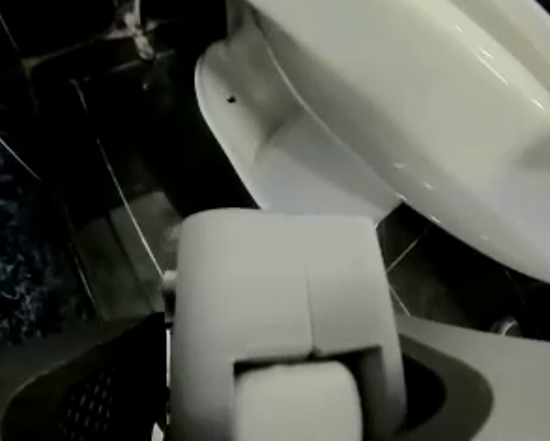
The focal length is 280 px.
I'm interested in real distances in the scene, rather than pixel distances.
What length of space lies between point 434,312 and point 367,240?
0.522 m

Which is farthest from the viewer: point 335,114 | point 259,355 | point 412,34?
point 335,114

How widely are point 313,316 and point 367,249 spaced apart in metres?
0.025

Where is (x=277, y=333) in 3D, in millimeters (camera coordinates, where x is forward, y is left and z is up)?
(68, -1, -28)

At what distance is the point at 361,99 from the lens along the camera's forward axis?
0.430 feet

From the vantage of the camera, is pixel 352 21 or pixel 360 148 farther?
pixel 360 148

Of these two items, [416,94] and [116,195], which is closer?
[416,94]

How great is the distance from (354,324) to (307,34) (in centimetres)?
13.0

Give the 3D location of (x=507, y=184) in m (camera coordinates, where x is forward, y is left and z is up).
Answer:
(0.110, -0.106, 0.013)

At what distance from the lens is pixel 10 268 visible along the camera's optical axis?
0.164m

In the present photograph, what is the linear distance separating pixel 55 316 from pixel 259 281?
240mm

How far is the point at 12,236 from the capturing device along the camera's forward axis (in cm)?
18.4

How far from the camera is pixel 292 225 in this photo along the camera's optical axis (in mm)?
80

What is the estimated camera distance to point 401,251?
50.7cm

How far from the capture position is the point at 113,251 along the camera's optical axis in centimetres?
38.5

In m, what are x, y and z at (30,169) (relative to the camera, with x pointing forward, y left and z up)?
(0.282, 0.309, 0.055)

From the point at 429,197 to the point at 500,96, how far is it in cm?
6.9

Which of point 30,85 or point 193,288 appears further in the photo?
point 30,85

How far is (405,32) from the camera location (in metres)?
0.096

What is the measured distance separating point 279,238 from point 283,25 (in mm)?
120

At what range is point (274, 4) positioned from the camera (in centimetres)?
12.3

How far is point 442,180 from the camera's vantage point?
0.132 m

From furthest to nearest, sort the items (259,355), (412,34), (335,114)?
(335,114) > (412,34) > (259,355)
